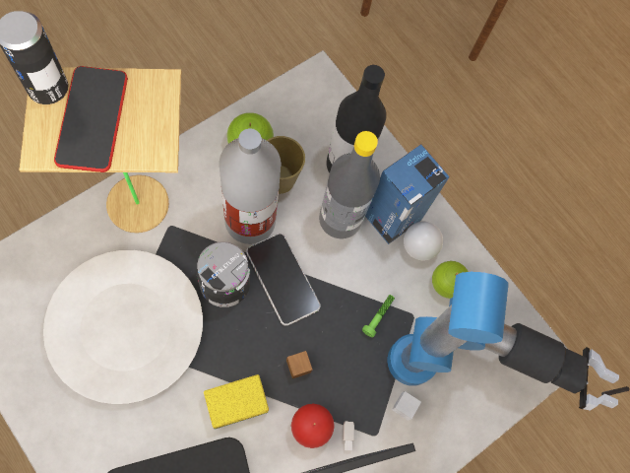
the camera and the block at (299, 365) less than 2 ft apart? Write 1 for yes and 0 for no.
0
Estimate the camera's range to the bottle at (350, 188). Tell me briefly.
Maybe 3.5 ft.
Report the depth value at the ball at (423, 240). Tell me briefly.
Estimated at 3.9 ft.
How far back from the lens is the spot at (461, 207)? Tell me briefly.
7.0 ft, roughly.
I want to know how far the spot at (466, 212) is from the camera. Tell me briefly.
I'd estimate 7.0 ft.
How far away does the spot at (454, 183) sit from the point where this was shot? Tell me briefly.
The depth is 7.1 ft.
